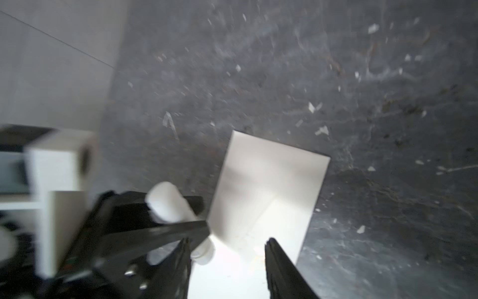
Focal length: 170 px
fingertips → the white tube located at x=168, y=204 ... 0.06 meters
